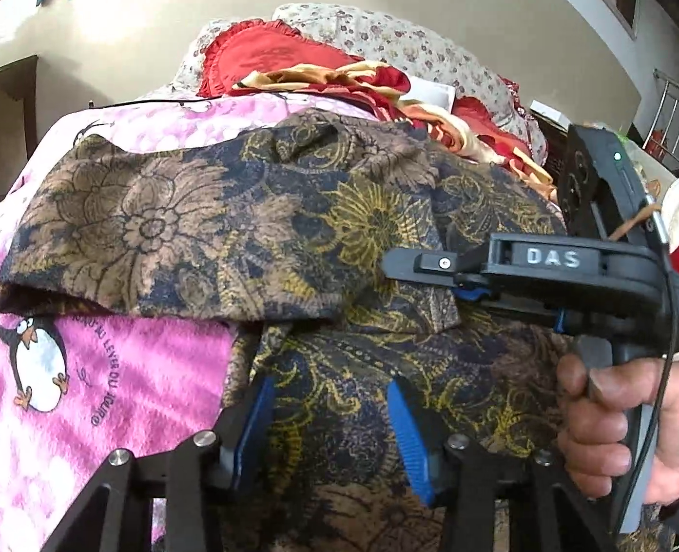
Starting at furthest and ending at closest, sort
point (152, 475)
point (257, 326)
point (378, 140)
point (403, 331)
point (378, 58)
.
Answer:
point (378, 58) → point (378, 140) → point (403, 331) → point (257, 326) → point (152, 475)

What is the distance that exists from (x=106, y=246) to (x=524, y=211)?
35.1 cm

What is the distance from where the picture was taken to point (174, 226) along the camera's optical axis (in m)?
0.134

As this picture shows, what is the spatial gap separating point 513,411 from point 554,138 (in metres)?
1.458

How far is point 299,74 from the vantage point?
304 millimetres

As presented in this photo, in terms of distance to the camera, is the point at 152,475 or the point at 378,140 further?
the point at 378,140

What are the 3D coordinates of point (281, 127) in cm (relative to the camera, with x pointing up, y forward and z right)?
(12.3, 22.0, -4.6)

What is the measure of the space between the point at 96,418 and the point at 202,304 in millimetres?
68

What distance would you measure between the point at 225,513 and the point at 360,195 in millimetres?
188

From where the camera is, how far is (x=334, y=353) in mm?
131

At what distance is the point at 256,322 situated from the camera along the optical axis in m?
0.129

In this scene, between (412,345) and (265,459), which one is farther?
(412,345)

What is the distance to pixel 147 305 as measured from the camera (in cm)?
10.9

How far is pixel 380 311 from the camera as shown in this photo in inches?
6.00

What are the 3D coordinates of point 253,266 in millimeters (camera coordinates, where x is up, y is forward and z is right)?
(5, 131, -39)

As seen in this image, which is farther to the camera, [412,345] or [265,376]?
[412,345]

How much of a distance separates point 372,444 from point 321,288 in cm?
7.2

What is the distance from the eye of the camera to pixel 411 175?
0.241m

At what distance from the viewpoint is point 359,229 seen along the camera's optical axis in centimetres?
17.4

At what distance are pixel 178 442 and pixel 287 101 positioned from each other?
1.078ft

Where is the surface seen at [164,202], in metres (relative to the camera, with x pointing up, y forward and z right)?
(0.043, 0.142, -0.096)

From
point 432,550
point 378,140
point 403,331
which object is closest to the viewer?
point 432,550

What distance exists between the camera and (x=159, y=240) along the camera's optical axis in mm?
126
